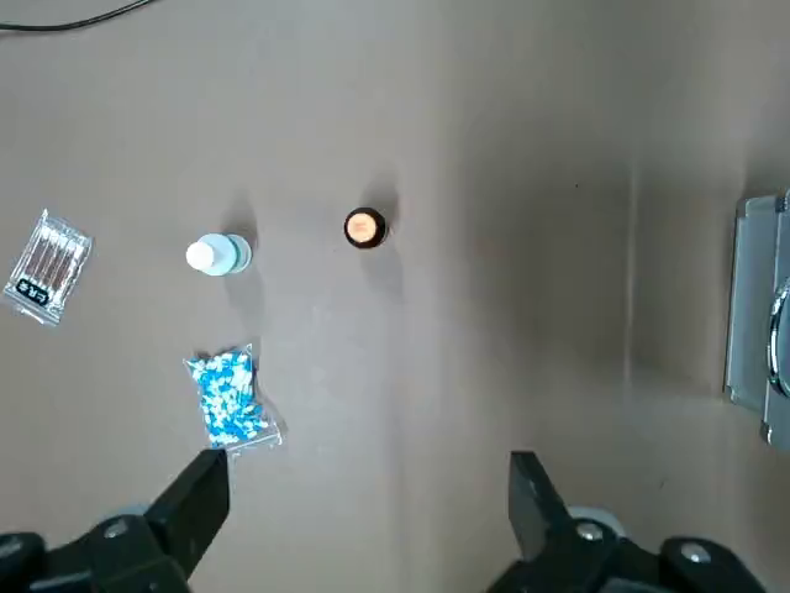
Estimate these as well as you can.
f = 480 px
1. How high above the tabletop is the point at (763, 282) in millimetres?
It's 56 millimetres up.
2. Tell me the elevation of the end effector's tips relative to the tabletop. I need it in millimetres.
The drop is 437 millimetres.
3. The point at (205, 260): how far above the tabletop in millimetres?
Its height is 92 millimetres.
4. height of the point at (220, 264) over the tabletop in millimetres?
Its height is 74 millimetres.
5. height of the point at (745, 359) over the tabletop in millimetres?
It's 33 millimetres up.
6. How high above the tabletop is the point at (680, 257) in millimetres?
It's 0 millimetres up.
